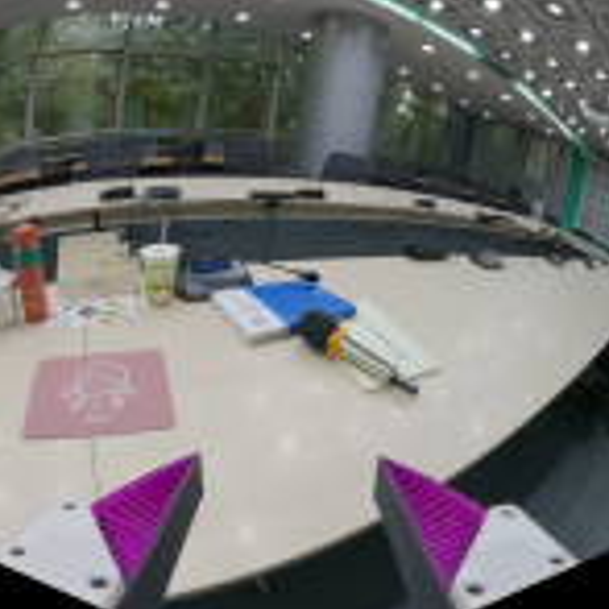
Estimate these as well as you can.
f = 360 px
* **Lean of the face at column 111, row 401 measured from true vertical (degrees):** 90
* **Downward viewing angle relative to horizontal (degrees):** 27
